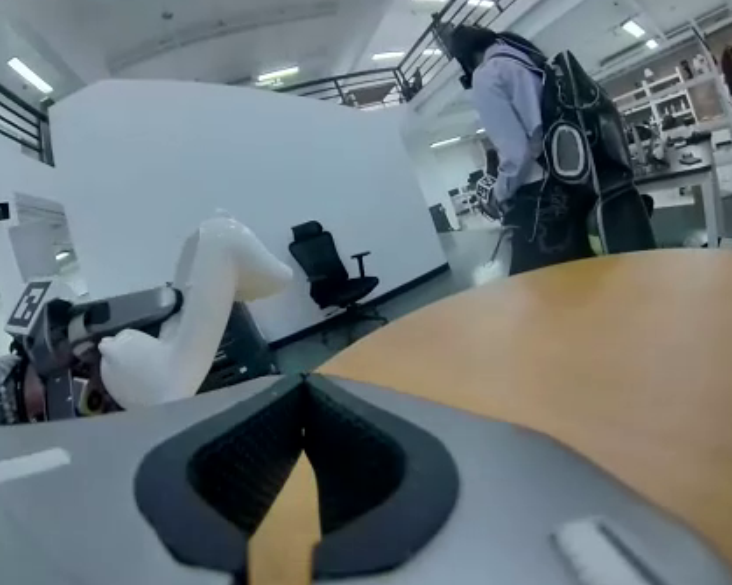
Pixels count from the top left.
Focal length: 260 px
Q1. Give me the depth of point <298, 309>.
A1. 245 cm

Q2. Find the depth of point <163, 158>.
A2. 175 cm

Q3. Which sits further from the lens, point <181, 174> or point <408, 28>?
A3. Point <408, 28>

Q4. what is distance of point <95, 153> to the camera
A4. 142 cm

Q5. is point <298, 345> further away than 100 cm from cam
Reply YES or NO.
A5. YES

